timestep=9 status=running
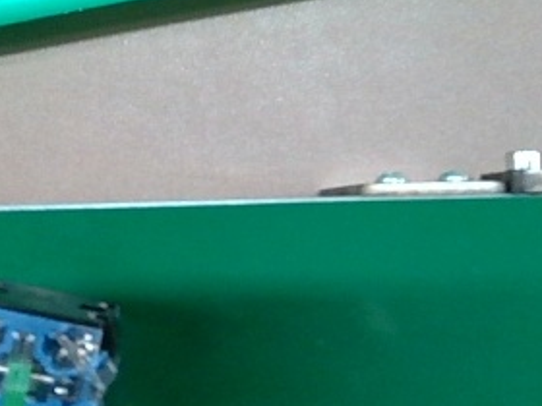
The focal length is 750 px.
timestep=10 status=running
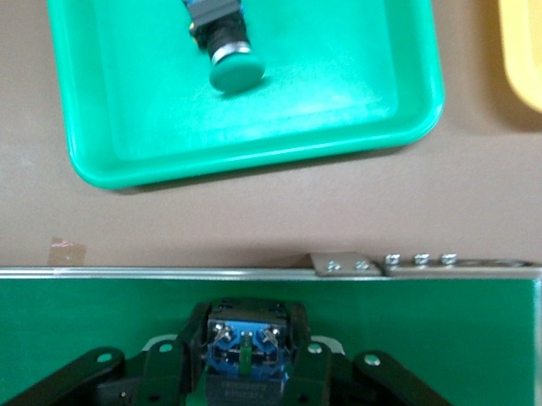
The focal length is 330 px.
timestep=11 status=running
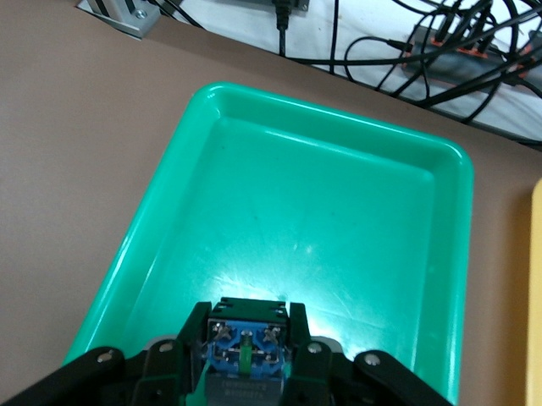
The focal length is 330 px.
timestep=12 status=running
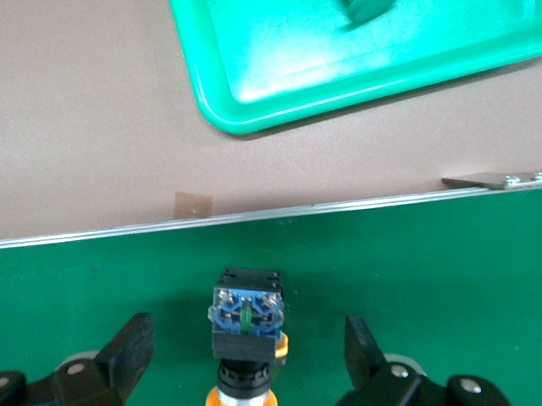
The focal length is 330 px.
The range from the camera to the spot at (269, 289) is 13 centimeters.
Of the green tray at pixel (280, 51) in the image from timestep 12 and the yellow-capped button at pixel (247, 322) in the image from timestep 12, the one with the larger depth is the green tray.
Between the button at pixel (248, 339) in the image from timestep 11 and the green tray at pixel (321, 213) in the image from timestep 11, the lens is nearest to the button.
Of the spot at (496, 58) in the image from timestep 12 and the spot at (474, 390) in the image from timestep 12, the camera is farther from the spot at (496, 58) in the image from timestep 12.
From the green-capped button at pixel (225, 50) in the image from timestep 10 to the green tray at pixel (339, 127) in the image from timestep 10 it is 9 centimeters.
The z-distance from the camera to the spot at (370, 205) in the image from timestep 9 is 18 centimeters.
